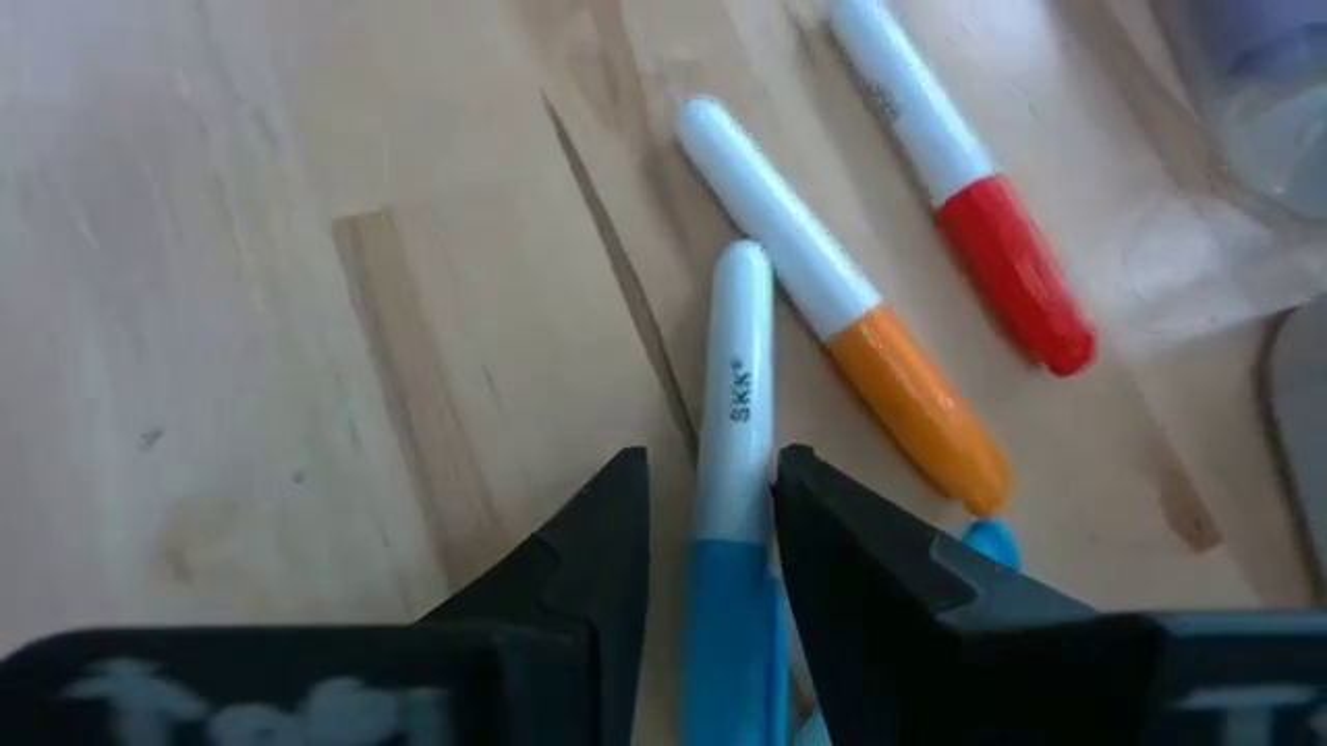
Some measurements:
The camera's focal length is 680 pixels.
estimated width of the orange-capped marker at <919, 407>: 12 millimeters
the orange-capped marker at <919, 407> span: 89 millimeters
